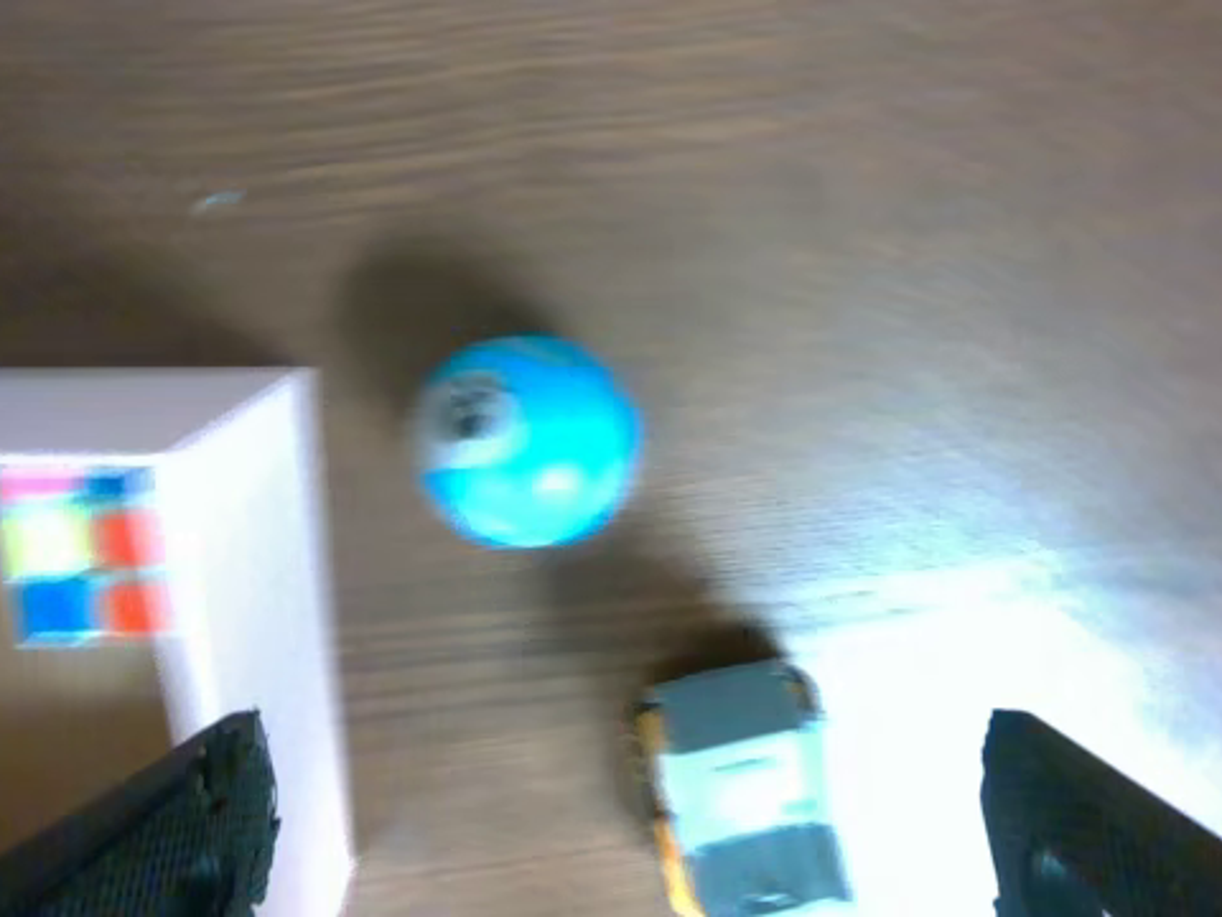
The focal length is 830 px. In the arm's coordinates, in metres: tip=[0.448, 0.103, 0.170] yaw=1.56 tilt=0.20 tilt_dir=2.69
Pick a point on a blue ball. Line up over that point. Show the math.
Blue ball: at (525, 411)
Where the gripper would land: (566, 477)
Offset right in the image ≈ -0.009 m
Offset up in the image ≈ 0.017 m
Image right, in the arm's axes = (cos(yaw), sin(yaw)) = (cos(1.56), sin(1.56)) = (0.011, 1.000)
Image up, in the arm's axes = (-sin(yaw), cos(yaw)) = (-1.000, 0.011)
Move = offset right × image right + offset up × image up = -0.009 × (0.011, 1.000) + 0.017 × (-1.000, 0.011) = (-0.017, -0.009) m
Target = tip + move = (0.448, 0.103) + (-0.017, -0.009) = (0.431, 0.094) m
Length of the move = √((-0.017)² + (-0.009)²) = 0.019 m
Already lined up (within 0.02 m)? 0.019 < 0.02, so yes
